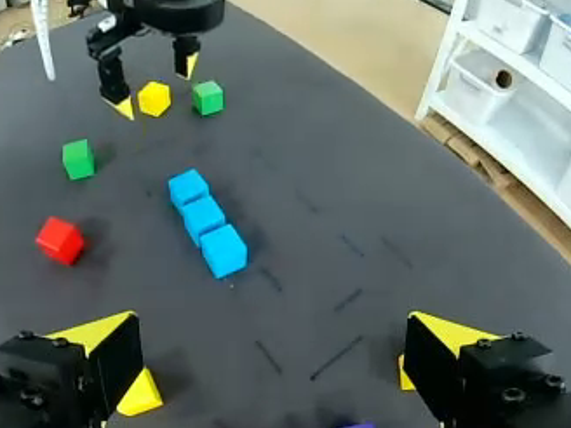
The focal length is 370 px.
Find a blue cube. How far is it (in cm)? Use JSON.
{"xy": [223, 246], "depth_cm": 30.2}
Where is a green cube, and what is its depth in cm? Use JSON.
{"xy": [208, 93], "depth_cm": 44.3}
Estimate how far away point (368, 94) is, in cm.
52.3
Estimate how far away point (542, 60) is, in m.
1.08
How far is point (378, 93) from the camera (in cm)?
185.0
